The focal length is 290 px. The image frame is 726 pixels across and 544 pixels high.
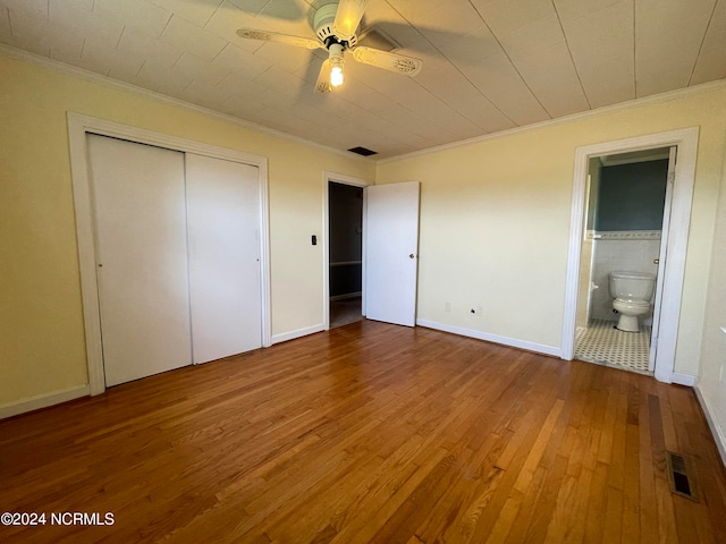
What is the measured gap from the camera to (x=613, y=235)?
4.25 m

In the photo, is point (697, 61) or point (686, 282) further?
point (686, 282)

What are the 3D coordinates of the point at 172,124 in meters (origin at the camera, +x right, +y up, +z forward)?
(-1.62, 1.26, 2.50)

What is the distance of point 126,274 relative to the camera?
236 centimetres

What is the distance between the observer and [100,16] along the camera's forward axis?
154 cm

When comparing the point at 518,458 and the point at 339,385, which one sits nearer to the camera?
the point at 518,458

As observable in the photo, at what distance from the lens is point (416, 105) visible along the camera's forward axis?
2.54 meters

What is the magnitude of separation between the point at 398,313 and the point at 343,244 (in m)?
2.54

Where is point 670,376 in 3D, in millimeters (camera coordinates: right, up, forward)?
(2542, -866, 2426)

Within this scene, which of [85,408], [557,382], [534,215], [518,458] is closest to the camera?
[518,458]

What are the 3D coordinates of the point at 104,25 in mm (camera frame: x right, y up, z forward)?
(-1409, 1347, 1604)

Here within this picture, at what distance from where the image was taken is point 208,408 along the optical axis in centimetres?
207

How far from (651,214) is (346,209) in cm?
484

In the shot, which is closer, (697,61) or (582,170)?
(697,61)

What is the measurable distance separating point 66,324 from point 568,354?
14.0 feet

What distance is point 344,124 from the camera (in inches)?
116

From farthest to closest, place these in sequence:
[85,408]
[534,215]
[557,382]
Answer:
[534,215] → [557,382] → [85,408]

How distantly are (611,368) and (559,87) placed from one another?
2493mm

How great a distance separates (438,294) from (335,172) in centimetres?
208

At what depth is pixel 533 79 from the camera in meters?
2.11

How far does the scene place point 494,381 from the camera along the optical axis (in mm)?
2486

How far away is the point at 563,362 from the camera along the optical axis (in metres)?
2.87

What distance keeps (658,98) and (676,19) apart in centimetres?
108
